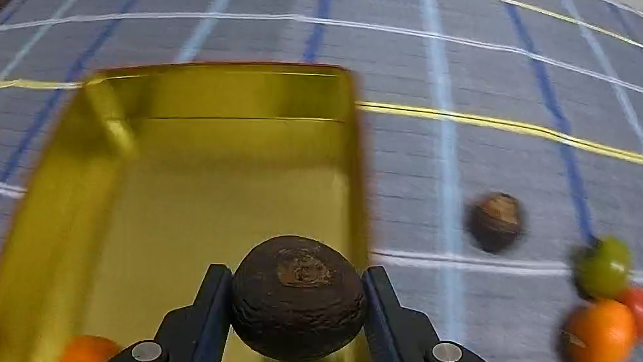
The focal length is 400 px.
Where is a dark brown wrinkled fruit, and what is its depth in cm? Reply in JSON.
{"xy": [298, 307], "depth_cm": 9.8}
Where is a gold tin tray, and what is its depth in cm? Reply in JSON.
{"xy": [138, 200], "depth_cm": 23.3}
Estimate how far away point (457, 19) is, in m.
0.353
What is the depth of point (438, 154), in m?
0.251
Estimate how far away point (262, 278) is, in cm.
10.4
